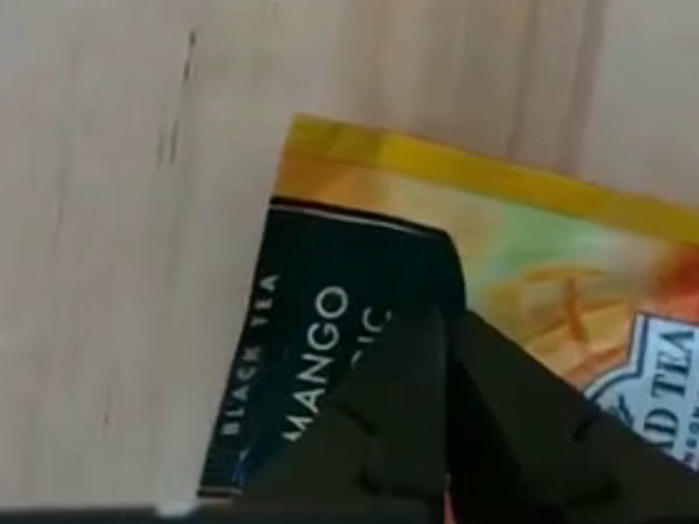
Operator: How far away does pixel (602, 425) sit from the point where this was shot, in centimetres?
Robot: 7
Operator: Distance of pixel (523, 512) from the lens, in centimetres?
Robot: 7
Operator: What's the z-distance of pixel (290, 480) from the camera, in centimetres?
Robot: 7
